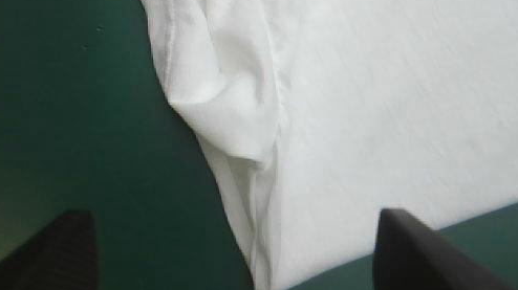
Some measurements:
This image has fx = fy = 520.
How far left or right should I steer the arm to line up with the cloth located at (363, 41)? Report lengths in millimeters.
=> That's 76 mm right.
Camera distance of the cloth? Report lengths in millimeters.
=> Its depth is about 306 mm.
